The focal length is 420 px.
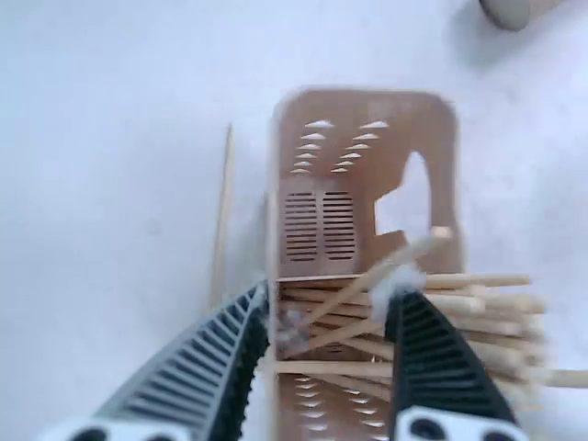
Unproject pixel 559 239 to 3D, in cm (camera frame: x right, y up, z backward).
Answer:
(19.6, -1.7, -29.8)

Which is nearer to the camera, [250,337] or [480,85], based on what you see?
[250,337]

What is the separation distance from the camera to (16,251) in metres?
0.30

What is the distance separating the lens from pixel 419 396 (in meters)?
0.09

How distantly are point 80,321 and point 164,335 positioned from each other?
61mm

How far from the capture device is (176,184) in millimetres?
299

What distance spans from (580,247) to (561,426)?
130 millimetres

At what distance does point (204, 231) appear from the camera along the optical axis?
11.76 inches

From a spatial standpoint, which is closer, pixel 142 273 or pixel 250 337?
pixel 250 337

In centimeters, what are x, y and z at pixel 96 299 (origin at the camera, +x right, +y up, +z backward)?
(-13.3, -5.9, -29.8)

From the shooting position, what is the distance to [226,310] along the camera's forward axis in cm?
11.8

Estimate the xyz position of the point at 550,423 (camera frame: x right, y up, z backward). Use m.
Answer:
(0.191, -0.149, -0.298)

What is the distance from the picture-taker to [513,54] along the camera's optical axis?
11.53 inches

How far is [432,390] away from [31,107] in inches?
12.51

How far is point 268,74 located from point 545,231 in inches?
8.85

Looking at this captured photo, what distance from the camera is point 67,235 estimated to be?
30.0cm

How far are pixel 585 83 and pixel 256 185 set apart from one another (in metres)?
0.24

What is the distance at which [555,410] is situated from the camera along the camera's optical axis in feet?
0.98

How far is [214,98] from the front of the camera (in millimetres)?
295

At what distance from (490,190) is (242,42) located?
203 millimetres

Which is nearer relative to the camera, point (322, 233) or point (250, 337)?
point (250, 337)
